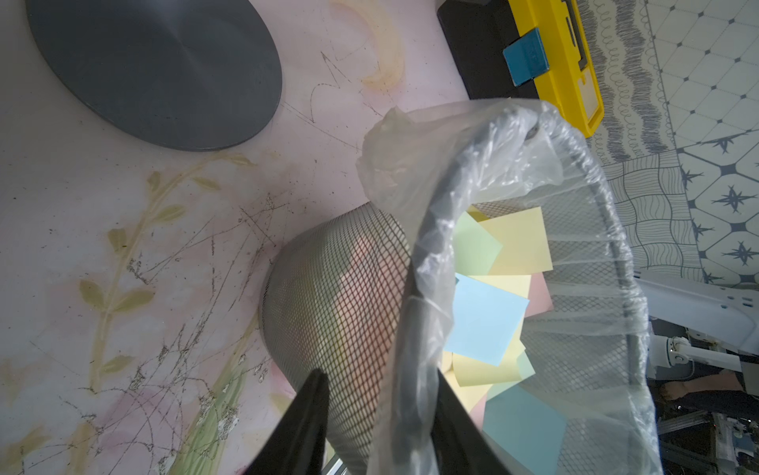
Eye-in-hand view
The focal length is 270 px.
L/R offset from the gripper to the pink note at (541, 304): right by 14.4 centimeters
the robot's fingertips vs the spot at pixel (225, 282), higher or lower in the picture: lower
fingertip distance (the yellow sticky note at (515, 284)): 16.4 centimeters
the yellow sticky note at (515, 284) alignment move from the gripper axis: right by 11.3 centimeters / down by 4.3 centimeters
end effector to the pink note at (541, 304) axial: 11.6 centimeters
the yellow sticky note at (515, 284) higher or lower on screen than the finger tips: higher
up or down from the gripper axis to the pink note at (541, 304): down
